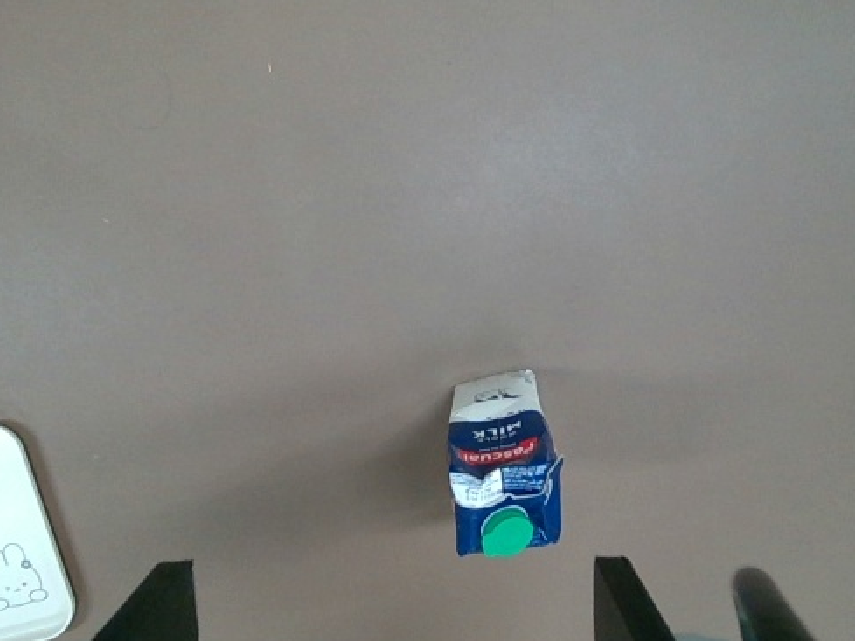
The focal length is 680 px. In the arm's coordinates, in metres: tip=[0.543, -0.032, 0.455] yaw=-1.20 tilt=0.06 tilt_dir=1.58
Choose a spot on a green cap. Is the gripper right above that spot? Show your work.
Green cap: at (507, 530)
Spot straight below the gripper: (451, 342)
Gap right in the image ≈ 0.041 m
Gap up in the image ≈ -0.096 m
Image right, in the arm's axes = (cos(yaw), sin(yaw)) = (cos(-1.20), sin(-1.20)) = (0.362, -0.932)
Image up, in the arm's axes = (-sin(yaw), cos(yaw)) = (0.932, 0.362)
Move = gap right * image right + gap up * image up = 0.041 * (0.362, -0.932) + (-0.096) * (0.932, 0.362) = (-0.075, -0.073) m
Goal = tip + move = (0.543, -0.032) + (-0.075, -0.073) = (0.468, -0.105) m
Length of the move = sqrt((-0.075)^2 + (-0.073)^2) = 0.105 m
Lined up (within 0.02 m)? 0.105 >= 0.02, so no
